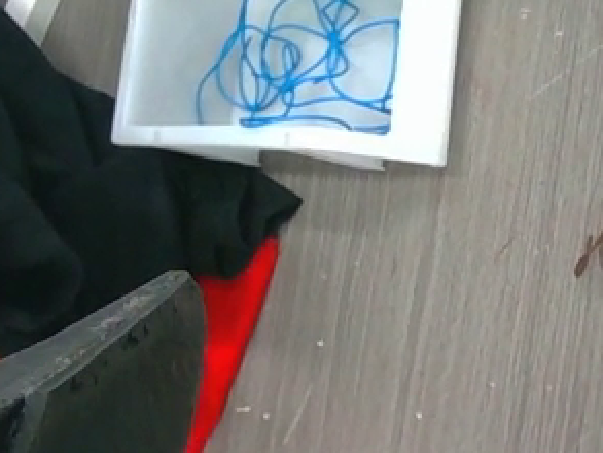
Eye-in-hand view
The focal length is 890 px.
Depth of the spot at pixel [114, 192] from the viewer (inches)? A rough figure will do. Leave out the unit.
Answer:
22
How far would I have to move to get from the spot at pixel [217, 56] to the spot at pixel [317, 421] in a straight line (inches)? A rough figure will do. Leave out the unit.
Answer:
9
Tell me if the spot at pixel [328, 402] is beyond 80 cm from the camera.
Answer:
No.
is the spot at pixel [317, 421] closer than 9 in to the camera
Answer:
No.
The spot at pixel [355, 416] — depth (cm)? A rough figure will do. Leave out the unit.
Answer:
48
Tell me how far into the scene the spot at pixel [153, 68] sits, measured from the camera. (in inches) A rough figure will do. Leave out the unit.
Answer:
20
